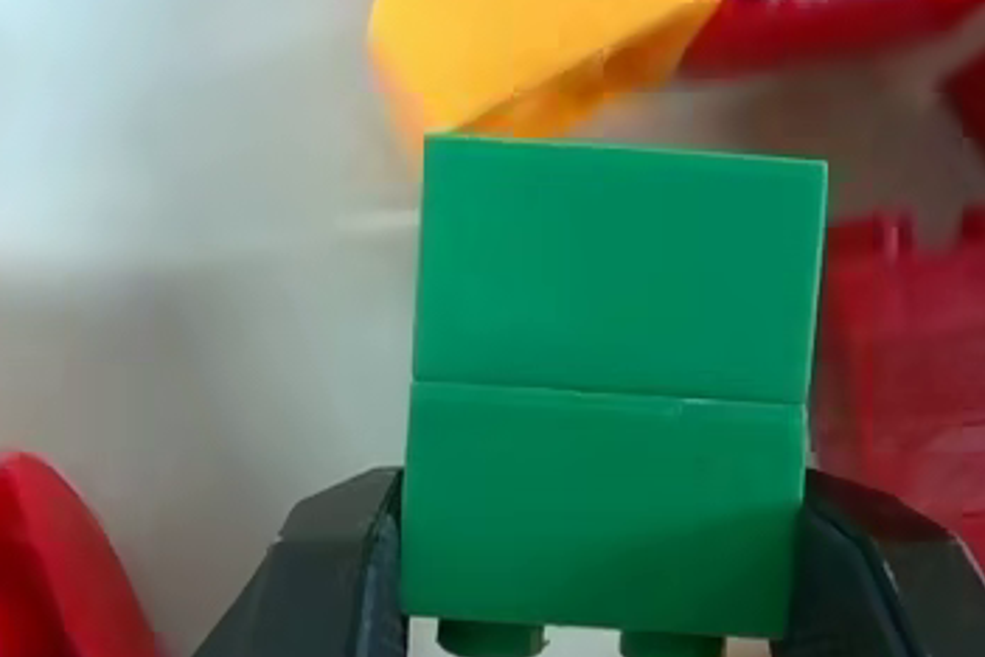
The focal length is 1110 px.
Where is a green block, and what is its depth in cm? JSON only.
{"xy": [590, 268], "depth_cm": 9.0}
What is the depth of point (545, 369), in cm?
9.0
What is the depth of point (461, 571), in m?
0.093
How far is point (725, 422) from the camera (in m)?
0.091
